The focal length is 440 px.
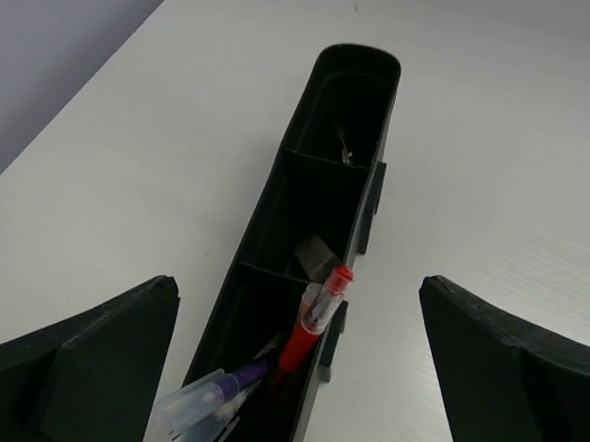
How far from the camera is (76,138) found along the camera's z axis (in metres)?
0.378

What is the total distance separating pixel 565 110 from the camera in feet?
1.177

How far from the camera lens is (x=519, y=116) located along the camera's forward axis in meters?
0.359

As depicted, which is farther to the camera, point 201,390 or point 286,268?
point 286,268

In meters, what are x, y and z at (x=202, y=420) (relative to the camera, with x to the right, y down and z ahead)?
(-0.037, 0.081, 0.176)

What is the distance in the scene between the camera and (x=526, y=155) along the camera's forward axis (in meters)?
0.340

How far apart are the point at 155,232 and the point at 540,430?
11.78 inches

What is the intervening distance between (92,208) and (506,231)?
1.021 ft

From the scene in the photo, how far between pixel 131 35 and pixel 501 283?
0.425 metres

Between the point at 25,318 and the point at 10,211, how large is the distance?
0.092 metres

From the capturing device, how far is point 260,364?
0.207 metres

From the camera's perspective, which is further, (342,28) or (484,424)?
(342,28)

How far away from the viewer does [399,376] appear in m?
0.269

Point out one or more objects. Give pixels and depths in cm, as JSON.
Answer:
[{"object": "red pen", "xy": [309, 332], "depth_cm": 18.4}, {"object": "small eraser", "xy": [313, 257], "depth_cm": 26.3}, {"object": "long black box", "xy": [358, 100], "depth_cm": 28.7}, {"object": "purple pen", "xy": [215, 404], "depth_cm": 17.5}, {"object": "white table", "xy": [513, 129], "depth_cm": 35.3}]

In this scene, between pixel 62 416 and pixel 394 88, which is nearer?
pixel 62 416

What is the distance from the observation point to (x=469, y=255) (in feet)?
0.997

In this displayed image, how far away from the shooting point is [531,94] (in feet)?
1.211

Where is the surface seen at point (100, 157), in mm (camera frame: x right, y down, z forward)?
(-159, -52, 367)
